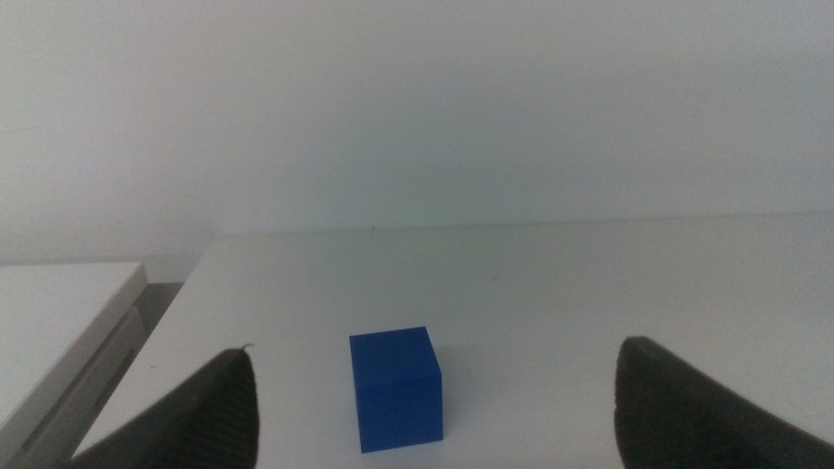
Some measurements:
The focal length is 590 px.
| gripper line-up move for the blue cube at column 398, row 388 | Left: 14 millimetres / down: 125 millimetres |
